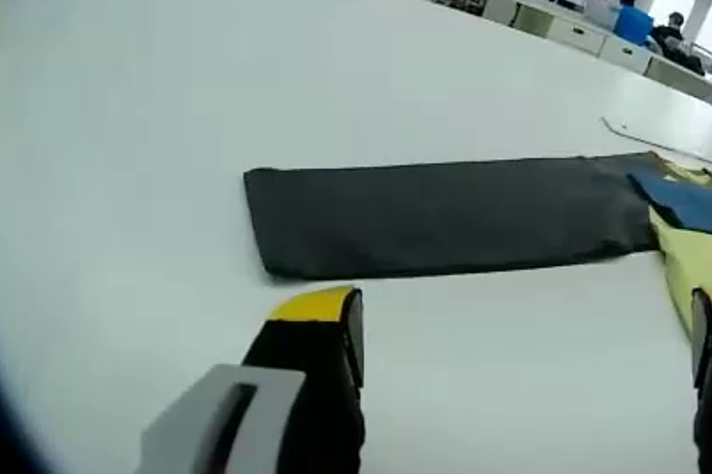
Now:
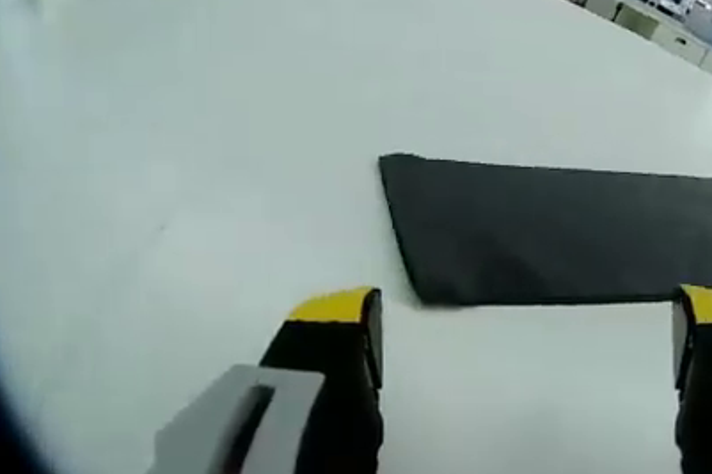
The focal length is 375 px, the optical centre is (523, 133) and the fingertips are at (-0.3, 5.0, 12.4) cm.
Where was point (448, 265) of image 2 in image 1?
[301, 257]
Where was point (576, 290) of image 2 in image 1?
[419, 264]
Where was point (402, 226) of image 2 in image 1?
[260, 231]
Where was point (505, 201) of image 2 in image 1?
[355, 199]
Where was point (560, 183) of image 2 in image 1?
[416, 177]
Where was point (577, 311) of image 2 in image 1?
[426, 282]
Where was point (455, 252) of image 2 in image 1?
[310, 247]
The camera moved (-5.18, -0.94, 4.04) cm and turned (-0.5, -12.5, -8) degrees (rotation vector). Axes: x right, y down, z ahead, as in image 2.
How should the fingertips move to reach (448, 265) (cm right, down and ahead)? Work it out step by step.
Match in image 1: (301, 257)
Lens distortion: too large to triangulate
Depth ≈ 15.5 cm
Right of the camera ≈ -3.3 cm
Down from the camera ≈ 5.8 cm
From the fingertips = (right, down, depth) − fingertips = (-3.3, 5.8, 15.5) − (-0.3, 5.0, 12.4) = (-3.0, 0.8, 3.1) cm
Between the fingers? no
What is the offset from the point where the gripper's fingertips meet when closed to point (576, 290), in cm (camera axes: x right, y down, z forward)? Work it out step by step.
Match in image 1: (419, 264)
Lens distortion: too large to triangulate
Depth ≈ 17.0 cm
Right of the camera ≈ 2.6 cm
Down from the camera ≈ 7.6 cm
From the fingertips = (right, down, depth) − fingertips = (2.6, 7.6, 17.0) − (-0.3, 5.0, 12.4) = (2.9, 2.6, 4.6) cm
Between the fingers? no
